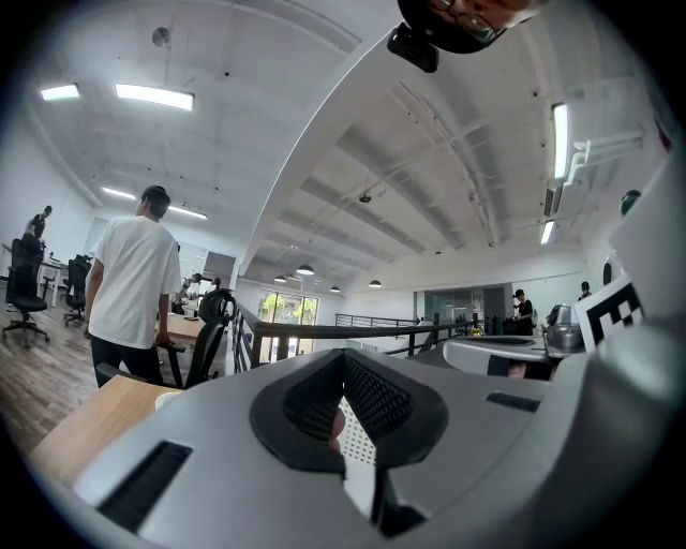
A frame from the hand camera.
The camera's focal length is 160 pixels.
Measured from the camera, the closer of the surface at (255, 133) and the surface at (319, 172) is the surface at (255, 133).
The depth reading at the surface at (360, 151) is 2.4 m.
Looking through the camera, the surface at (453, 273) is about 5.4 m away.
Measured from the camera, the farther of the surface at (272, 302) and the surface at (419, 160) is the surface at (272, 302).
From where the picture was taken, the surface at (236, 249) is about 4.8 m away.
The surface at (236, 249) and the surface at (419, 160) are 5.6 m apart.
